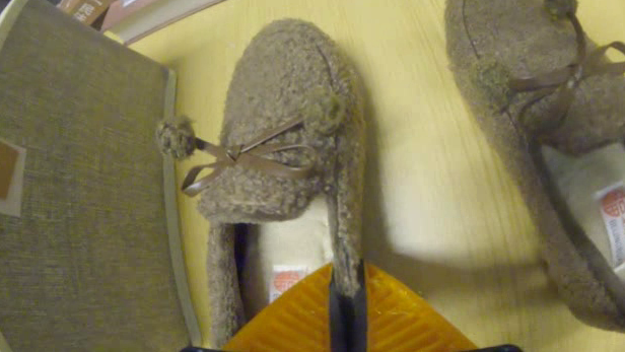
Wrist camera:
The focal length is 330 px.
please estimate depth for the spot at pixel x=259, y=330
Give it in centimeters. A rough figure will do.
It's roughly 10 centimeters from the lens.
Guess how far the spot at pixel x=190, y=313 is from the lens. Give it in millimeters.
I'd estimate 226 millimeters.
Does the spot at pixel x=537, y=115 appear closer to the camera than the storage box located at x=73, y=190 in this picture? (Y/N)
Y
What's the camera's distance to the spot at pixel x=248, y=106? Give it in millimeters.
The depth is 164 millimeters.
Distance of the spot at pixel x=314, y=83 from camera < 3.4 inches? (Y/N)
N
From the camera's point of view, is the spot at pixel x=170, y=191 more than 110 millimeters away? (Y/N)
Y
